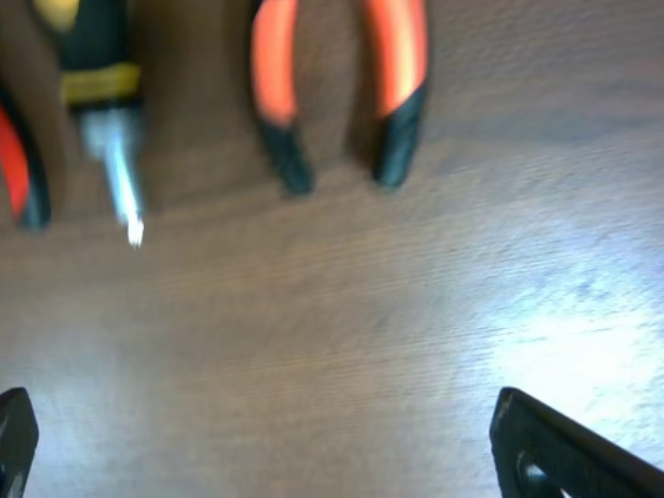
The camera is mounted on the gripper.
In the pointing direction, the distance still to close between the jaws and the pliers @ (406,25) is 7cm.
To bring the tool in line with the pliers @ (406,25), nudge it right.
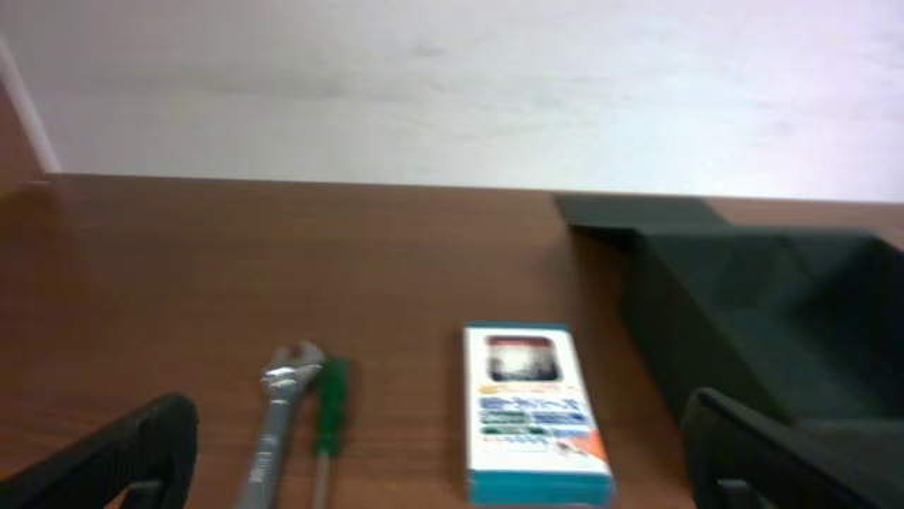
In the pointing direction, the distance still to close between the jaws and the box @ (538,464) is 10cm.
To bring the tool in line with the box @ (538,464), nudge it right.
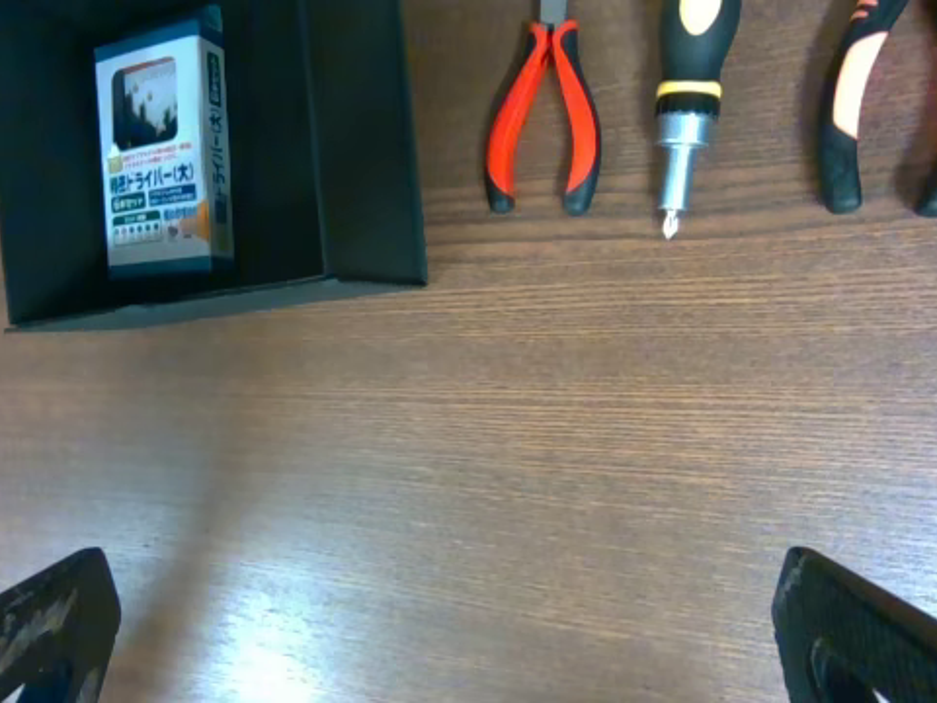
In the pointing direction, the distance still to close between the jaws and the pliers @ (551,32) is 24cm.
To bring the tool in line with the box @ (161,67), nudge it left.
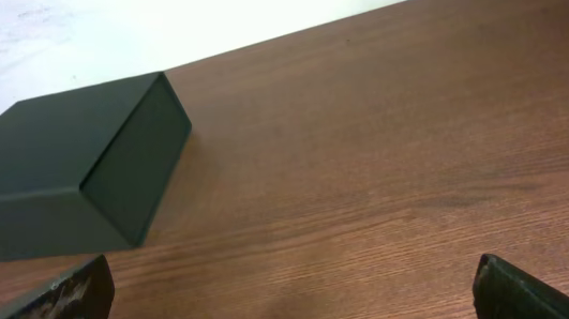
In the pointing direction, the distance still to close between the jaws and the box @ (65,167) is 18cm.
To bring the tool in line with the box, nudge it left.
